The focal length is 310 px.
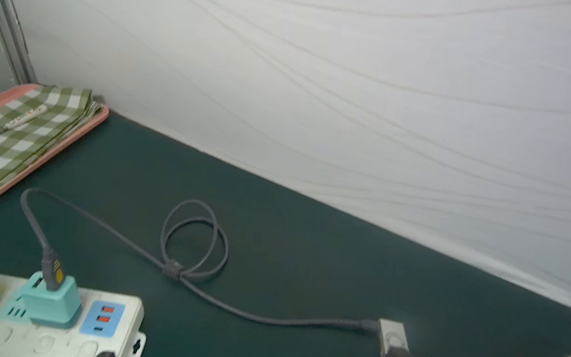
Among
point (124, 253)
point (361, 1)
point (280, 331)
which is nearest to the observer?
point (280, 331)

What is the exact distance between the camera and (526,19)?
0.39m

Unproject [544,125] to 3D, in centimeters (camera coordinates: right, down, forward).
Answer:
(31.0, -5.9, 42.3)

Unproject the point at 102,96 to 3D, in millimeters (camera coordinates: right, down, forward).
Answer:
(-437, -183, 709)

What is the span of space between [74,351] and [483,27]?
21.63 inches

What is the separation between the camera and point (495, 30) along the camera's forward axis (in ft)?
1.31

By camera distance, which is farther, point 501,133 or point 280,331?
point 501,133

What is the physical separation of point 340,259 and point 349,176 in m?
0.14

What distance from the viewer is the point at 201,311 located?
0.36m

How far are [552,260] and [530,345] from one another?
0.12 meters

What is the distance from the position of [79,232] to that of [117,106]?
38.6cm

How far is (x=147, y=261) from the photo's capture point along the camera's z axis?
0.40 meters

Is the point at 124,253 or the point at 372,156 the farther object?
the point at 372,156

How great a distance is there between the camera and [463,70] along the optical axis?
1.407ft

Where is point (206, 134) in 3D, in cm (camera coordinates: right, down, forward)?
(-16.6, -8.5, 64.0)

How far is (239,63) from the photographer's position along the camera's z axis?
1.787 feet

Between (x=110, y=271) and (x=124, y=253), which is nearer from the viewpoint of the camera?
(x=110, y=271)

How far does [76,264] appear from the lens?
0.37 metres

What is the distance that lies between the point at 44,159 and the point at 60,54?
32.0 centimetres

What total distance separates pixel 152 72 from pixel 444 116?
530 millimetres

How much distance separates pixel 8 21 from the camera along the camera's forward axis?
623mm

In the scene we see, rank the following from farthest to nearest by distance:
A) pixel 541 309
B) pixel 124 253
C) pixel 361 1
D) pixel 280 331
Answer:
1. pixel 541 309
2. pixel 361 1
3. pixel 124 253
4. pixel 280 331

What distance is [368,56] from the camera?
0.46 metres
